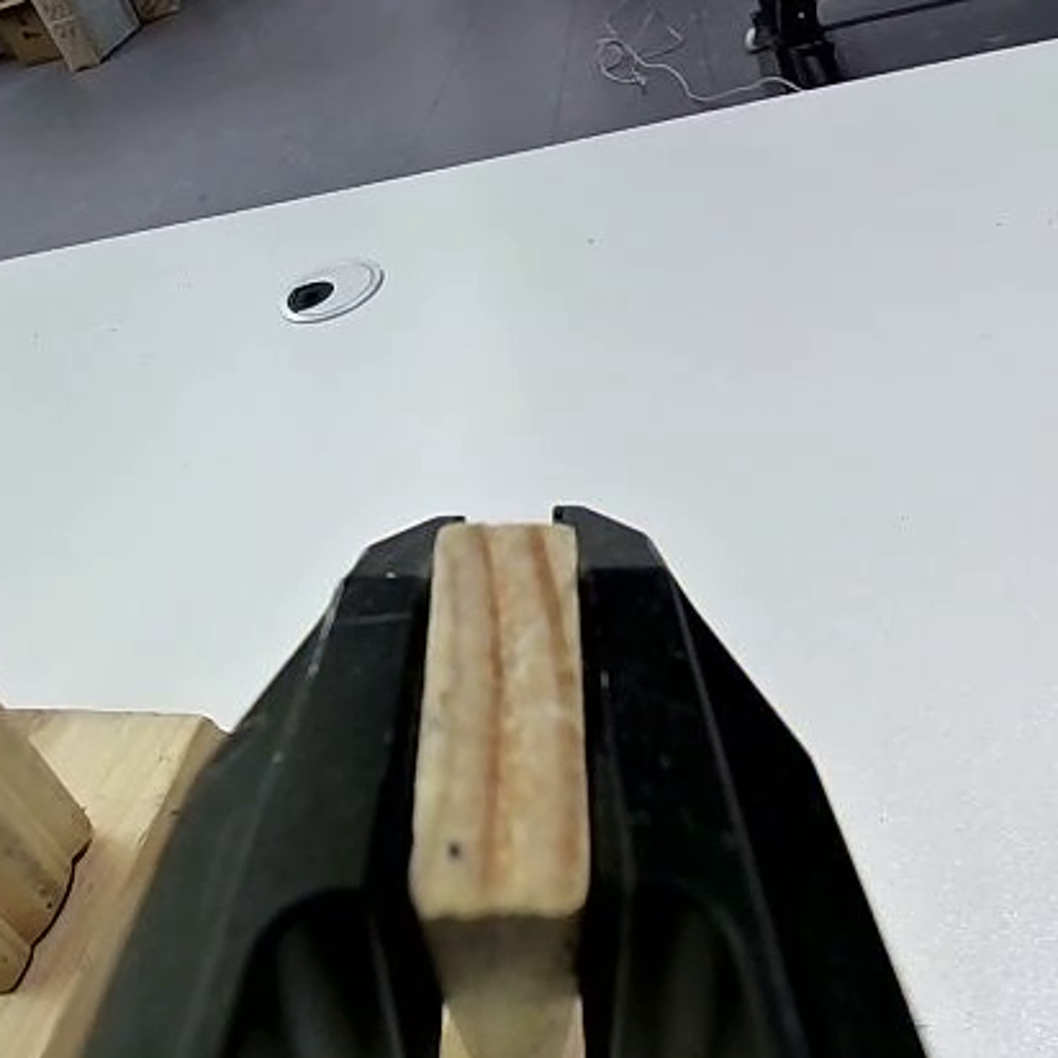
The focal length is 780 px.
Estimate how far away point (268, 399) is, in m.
0.331
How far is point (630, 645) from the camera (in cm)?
6.5
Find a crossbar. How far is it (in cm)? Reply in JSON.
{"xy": [494, 763], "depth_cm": 6.0}
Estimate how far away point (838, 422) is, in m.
0.243
